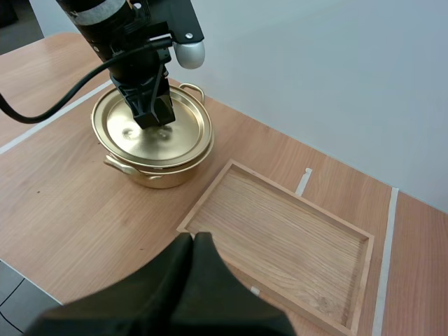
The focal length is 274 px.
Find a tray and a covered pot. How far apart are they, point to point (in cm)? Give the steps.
Tray: at (218, 199), depth ≈ 43.1 cm
Covered pot: at (155, 172), depth ≈ 36.8 cm
Difference in the image plane ≈ 9.4 cm
Depth difference = 43.1 - 36.8 = 6.3 cm
Total distance = √(difference in the image plane² + depth difference²) = √(9.4² + 6.3²) = 11.3 cm
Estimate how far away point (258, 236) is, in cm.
40.4
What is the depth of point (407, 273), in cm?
41.6
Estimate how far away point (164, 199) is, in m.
0.425
